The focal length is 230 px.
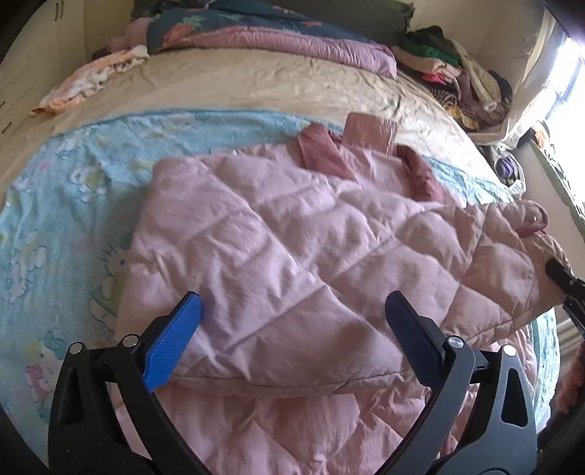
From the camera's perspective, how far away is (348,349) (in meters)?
0.109

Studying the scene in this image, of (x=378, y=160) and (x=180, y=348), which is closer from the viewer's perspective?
(x=180, y=348)

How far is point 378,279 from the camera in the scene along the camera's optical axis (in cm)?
13.6

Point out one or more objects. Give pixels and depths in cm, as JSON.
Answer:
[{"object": "pale pink quilted jacket", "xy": [293, 234], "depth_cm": 14.9}]

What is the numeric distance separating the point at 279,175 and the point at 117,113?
434 millimetres

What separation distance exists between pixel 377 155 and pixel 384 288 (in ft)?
0.803

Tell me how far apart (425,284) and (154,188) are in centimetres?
22.3

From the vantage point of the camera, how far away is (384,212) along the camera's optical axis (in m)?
0.179

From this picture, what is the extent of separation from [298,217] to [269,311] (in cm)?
6.8

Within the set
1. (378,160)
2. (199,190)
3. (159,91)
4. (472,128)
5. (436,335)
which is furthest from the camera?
(472,128)

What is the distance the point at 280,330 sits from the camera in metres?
0.114

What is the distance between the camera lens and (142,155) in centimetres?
25.8

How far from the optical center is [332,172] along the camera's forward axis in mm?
250

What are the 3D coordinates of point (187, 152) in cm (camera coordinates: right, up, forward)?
(-14.4, 11.1, 27.4)

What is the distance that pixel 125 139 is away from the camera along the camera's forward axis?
274mm

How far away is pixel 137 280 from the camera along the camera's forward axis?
0.374 feet

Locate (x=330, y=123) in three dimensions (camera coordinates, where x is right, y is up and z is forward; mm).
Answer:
(73, 207, 389)

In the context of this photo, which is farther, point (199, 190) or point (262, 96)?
point (262, 96)
